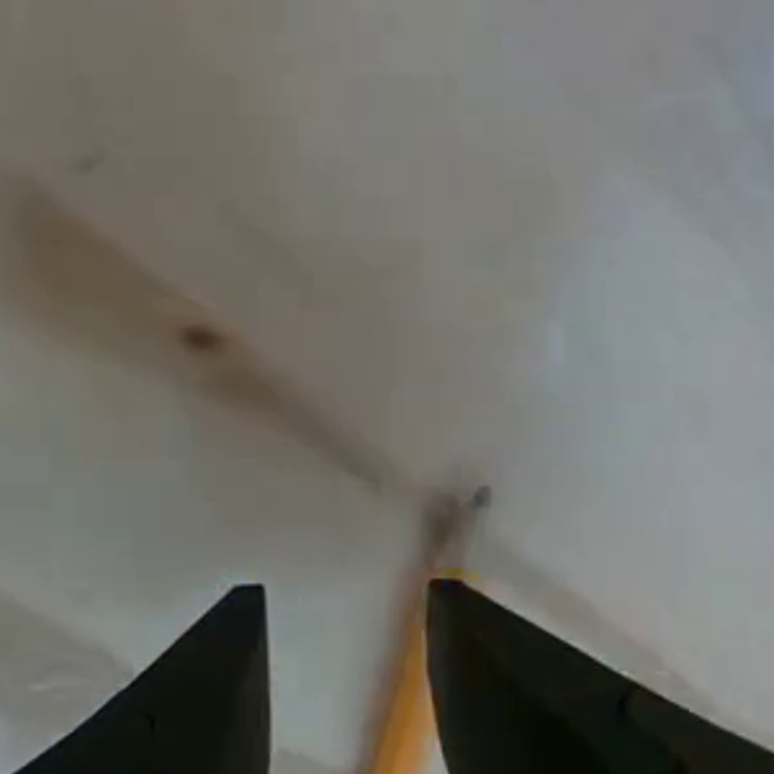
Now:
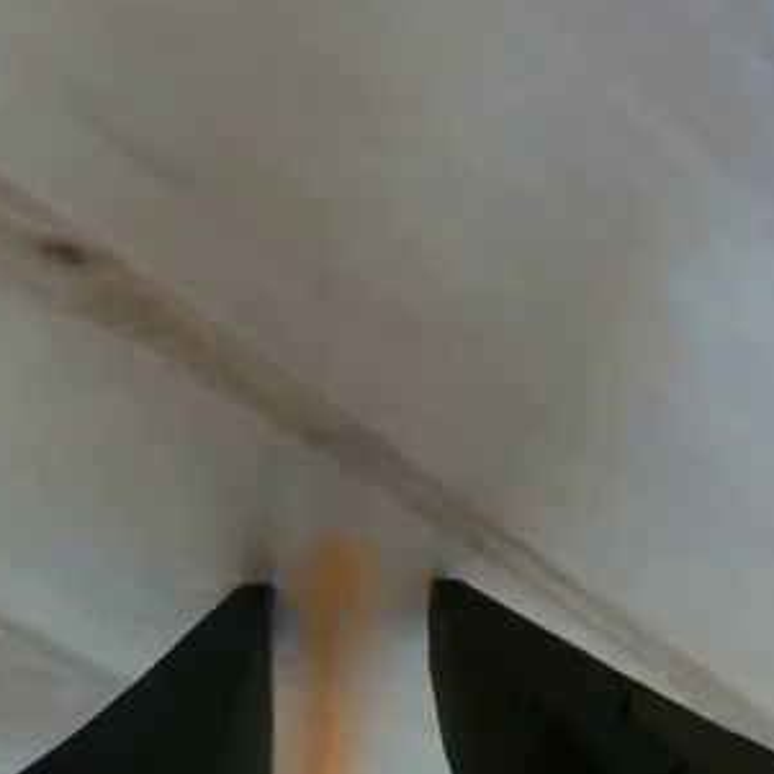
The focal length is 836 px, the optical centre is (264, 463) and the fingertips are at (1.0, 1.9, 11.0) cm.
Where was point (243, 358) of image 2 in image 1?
[339, 427]
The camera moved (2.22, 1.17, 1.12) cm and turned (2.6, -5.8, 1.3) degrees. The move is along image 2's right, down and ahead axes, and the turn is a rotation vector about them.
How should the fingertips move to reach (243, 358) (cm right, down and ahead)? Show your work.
In image 1: (339, 427)
Lens distortion: small
With the camera's turn undone = (339, 427) rotated by (-2.6, 5.8, -1.3) degrees = (425, 462)
Parallax in x = 425 - 243 = 182 px
Pixels from centre = 425 - 264 = 161 px
Depth = (focal length * move right - pixels from centre * move ahead) / parallax = (836 * 2.22 - 161 * 1.12) / 182 = (1855.92 - 180.32) / 182 = 1675.6 / 182 = 9.2 cm
Right of the camera = (x - centre x) * depth / focal length = (243 - 264) * 9.2 / 836 = -0.2 cm
Down from the camera = (y - centre y) * depth / focal length = (358 - 463) * 9.2 / 836 = -1.2 cm
Offset = (right, down, depth) - fingertips = (-0.2, -1.2, 9.2) - (1.0, 1.9, 11.0) = (-1.2, -3.1, -1.8) cm
Would the fingertips close on that exact spot? no
